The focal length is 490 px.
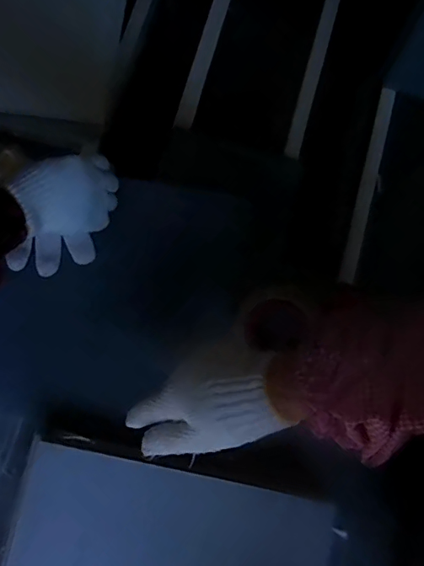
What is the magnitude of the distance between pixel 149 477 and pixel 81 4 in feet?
3.696

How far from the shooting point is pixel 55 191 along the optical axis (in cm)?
50.9

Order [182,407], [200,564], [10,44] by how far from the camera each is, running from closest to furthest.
[182,407] → [200,564] → [10,44]

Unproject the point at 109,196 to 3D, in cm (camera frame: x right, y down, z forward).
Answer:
(-11.9, -9.9, 56.1)

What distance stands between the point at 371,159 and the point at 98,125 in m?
0.677

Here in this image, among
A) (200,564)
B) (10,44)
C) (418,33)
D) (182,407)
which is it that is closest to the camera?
(182,407)

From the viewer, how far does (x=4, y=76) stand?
1121 millimetres

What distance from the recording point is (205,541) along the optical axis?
49.5cm

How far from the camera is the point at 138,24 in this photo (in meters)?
1.205

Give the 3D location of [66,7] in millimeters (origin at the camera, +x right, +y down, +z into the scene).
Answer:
(-351, -661, 1171)

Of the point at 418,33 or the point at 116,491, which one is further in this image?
the point at 418,33

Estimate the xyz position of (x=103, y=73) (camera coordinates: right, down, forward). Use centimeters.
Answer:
(-26.0, -49.8, 116.4)

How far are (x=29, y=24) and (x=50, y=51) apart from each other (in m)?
0.078

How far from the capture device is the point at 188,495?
0.510 meters

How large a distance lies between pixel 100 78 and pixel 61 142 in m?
0.183

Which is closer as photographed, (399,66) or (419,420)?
(419,420)

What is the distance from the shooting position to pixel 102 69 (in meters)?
1.165

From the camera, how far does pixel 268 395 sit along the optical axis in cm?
34.8

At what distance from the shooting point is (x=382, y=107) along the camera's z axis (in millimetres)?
1233

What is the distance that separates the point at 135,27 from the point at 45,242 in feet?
2.817

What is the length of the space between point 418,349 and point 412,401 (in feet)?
0.111

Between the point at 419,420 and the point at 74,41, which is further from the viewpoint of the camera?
the point at 74,41

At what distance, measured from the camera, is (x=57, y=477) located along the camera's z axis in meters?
0.487
